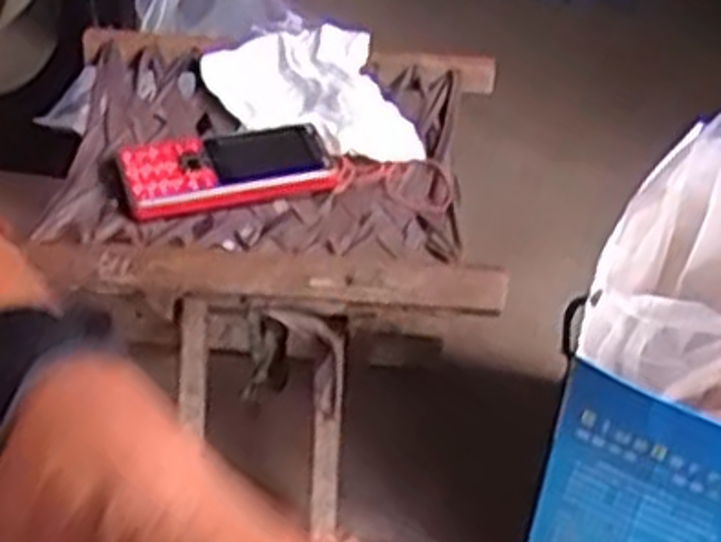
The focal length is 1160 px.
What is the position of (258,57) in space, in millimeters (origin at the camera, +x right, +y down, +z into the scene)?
(-67, -141, 759)

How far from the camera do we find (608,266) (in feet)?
2.161

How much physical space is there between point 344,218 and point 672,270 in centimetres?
30.6

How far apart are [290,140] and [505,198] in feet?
1.710

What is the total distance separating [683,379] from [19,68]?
0.830 m

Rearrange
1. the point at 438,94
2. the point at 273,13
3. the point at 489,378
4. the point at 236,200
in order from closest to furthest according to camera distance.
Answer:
the point at 236,200, the point at 438,94, the point at 489,378, the point at 273,13

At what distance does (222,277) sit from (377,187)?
0.139 m

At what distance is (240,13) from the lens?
3.596 ft

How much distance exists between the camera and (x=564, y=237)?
44.87 inches

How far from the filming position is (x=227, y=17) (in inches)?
43.21

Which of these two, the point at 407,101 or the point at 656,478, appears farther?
the point at 407,101

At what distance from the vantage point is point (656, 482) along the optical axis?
0.665 m

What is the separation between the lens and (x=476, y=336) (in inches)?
47.56

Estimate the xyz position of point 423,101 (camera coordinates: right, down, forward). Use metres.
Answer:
(0.042, -0.114, 0.779)

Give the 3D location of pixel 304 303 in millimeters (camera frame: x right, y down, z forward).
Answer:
(-31, 17, 631)

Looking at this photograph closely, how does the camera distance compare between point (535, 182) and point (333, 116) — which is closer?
point (333, 116)

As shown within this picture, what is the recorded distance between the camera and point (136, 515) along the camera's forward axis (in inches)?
9.70

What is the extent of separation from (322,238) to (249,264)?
0.159 ft

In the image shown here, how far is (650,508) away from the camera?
68.1cm

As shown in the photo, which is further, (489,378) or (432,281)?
(489,378)

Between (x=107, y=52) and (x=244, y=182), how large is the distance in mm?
166

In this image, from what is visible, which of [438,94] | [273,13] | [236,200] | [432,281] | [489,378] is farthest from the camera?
[273,13]

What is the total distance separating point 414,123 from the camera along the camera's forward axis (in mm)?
761
